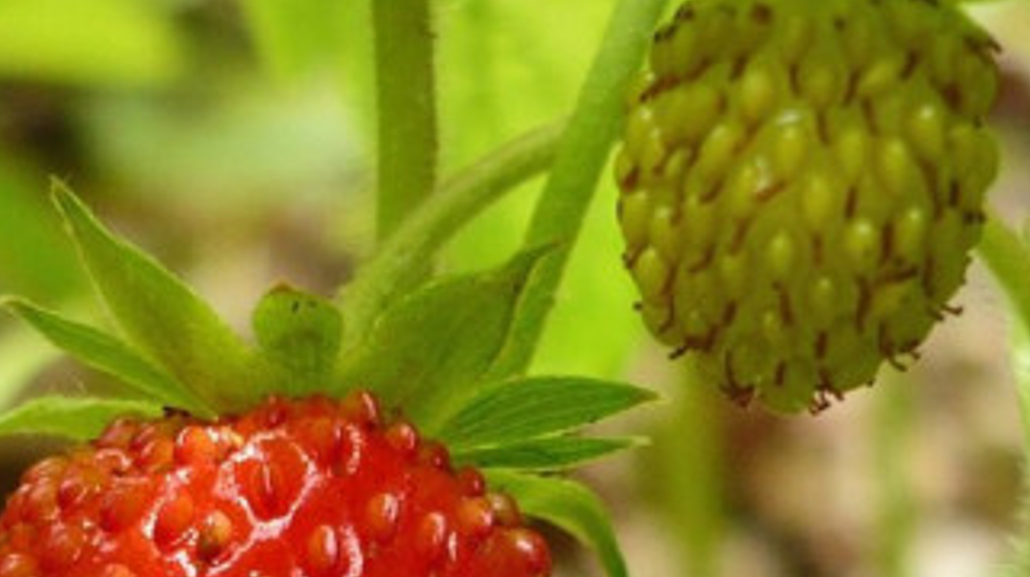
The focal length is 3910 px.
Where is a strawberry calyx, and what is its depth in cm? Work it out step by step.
Pixel: (338, 357)
Edges: (11, 299), (627, 440)
Apparent span = √((627 - 11)² + (440 - 299)²) = 632 px
True span ≈ 1.4 cm
Distance from the camera = focal length · true span / apparent span = 3910 · 1.4 / 632 = 8.7 cm
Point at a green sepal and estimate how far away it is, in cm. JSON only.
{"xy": [165, 315], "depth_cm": 8.4}
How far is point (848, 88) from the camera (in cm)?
7.8
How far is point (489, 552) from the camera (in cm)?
8.1
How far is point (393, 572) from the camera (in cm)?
8.0
